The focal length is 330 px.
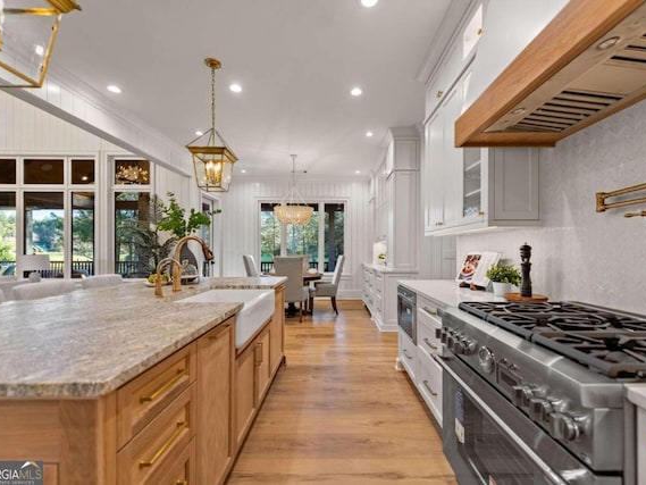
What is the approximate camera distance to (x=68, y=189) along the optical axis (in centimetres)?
618

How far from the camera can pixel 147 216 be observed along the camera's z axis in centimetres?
628

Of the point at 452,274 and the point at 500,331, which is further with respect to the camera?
the point at 452,274

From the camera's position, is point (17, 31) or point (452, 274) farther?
point (452, 274)

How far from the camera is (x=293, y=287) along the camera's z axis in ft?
17.3

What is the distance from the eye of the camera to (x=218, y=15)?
7.96 ft

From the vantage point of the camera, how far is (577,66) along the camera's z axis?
3.39 feet

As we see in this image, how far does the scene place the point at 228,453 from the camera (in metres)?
1.66

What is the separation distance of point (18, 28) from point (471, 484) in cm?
267

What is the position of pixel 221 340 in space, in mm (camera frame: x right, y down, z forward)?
(-466, 453, 1528)

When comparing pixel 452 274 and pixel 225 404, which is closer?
pixel 225 404

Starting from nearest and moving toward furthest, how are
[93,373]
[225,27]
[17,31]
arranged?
1. [93,373]
2. [17,31]
3. [225,27]

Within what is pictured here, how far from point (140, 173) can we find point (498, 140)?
646cm

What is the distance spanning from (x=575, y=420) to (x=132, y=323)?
145 centimetres

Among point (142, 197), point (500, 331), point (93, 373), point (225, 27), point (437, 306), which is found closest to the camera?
point (93, 373)

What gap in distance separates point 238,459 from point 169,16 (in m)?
3.06

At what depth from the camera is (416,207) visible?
180 inches

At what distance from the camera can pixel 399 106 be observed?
388cm

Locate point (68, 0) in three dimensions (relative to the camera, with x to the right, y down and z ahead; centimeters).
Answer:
(-102, -98, 135)

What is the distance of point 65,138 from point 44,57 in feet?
19.4

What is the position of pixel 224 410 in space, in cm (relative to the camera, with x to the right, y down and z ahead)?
(-47, 80, 158)

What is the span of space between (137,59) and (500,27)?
3.07 meters

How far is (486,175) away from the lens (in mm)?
1918
